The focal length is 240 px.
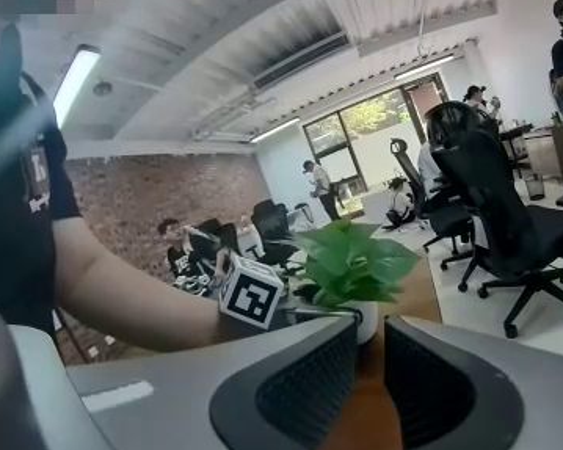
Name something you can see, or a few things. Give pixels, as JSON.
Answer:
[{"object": "plant", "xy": [355, 262]}]

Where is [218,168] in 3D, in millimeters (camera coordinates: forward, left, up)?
(4983, 1307, 1119)

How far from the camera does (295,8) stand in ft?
6.60

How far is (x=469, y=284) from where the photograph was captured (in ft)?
4.15

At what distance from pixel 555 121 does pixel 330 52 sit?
3220 mm

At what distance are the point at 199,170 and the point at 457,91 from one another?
5314mm

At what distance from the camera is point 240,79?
128.92 inches

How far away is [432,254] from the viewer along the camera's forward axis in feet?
6.31

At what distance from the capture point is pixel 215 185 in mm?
4806

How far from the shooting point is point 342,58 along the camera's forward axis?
2.68 metres

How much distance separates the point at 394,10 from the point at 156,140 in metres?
4.10

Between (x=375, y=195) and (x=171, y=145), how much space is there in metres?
3.75

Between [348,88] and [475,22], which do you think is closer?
[475,22]

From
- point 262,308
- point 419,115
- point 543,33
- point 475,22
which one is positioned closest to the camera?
point 262,308

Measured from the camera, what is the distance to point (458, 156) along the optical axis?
28.25 inches

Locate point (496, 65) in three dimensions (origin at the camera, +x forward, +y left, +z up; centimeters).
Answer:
(237.7, -348.3, 284.8)

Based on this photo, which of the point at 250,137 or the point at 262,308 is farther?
the point at 250,137

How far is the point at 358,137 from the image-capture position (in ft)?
15.23
